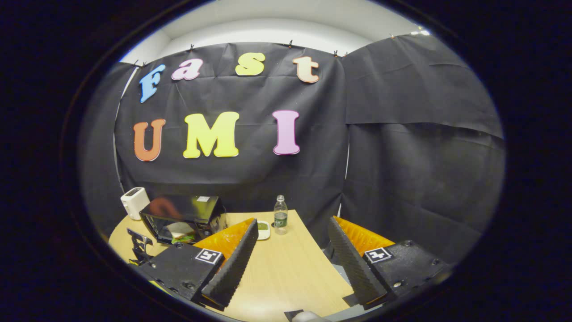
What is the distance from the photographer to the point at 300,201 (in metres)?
0.918

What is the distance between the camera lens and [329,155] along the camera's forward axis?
0.903m

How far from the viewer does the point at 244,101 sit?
0.759 m

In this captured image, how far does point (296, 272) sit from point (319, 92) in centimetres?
105.3

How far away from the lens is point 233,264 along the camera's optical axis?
0.068 metres

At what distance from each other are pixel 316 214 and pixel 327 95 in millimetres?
939

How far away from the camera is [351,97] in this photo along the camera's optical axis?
815 mm

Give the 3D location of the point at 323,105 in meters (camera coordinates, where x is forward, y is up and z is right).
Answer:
(0.860, 0.438, 0.237)

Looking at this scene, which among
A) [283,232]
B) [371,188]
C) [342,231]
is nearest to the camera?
[342,231]

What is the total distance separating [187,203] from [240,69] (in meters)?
0.909

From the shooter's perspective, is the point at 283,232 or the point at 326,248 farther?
the point at 326,248

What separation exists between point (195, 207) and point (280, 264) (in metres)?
0.389

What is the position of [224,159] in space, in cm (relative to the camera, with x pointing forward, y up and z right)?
(77.8, 2.9, -36.3)

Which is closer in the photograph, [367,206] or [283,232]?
[283,232]

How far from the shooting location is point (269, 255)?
1.454ft

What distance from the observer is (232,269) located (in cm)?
6.4

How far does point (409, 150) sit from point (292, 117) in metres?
0.661

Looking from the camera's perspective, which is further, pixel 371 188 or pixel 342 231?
pixel 371 188

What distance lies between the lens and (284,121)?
2.656 ft

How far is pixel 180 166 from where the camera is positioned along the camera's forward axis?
0.707m

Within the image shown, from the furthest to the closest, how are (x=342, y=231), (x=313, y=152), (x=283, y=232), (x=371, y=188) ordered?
(x=313, y=152)
(x=371, y=188)
(x=283, y=232)
(x=342, y=231)

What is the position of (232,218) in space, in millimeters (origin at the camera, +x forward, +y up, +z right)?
(693, -326, -295)

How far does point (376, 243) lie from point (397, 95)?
2.527 feet
